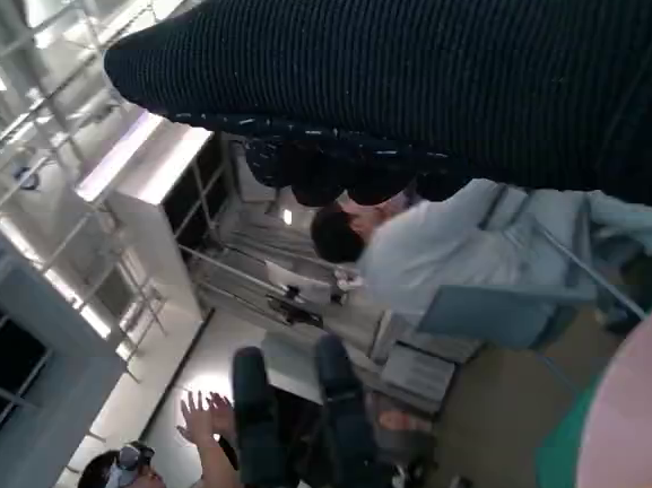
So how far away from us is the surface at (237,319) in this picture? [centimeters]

442.1 centimeters.

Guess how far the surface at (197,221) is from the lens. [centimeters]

452.0 centimeters.

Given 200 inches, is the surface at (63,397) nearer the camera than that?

Yes.

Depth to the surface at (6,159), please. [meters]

2.403 meters.

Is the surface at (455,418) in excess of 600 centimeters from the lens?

No.

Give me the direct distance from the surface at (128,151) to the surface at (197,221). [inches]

68.8 inches.

